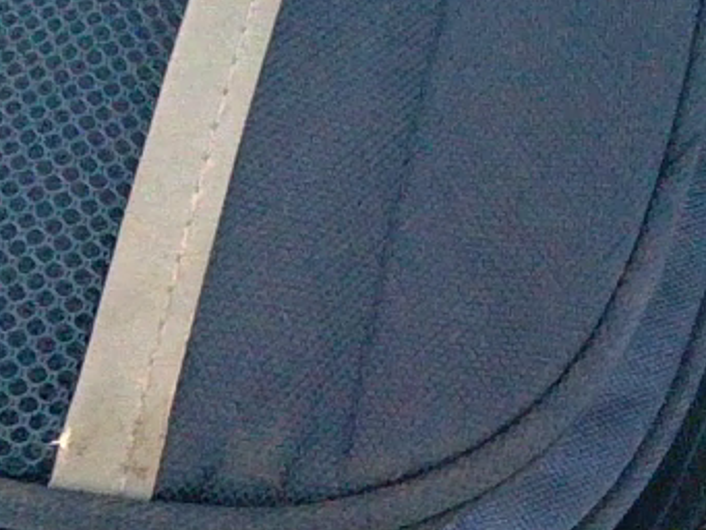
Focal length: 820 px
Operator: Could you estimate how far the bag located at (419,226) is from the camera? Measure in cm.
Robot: From the viewpoint of this photo, the bag located at (419,226) is 10.9 cm away.
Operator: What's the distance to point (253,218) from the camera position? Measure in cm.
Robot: The estimated depth of point (253,218) from the camera is 10.1 cm.
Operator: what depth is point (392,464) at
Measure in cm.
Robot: Point (392,464) has a depth from the camera of 9.3 cm.
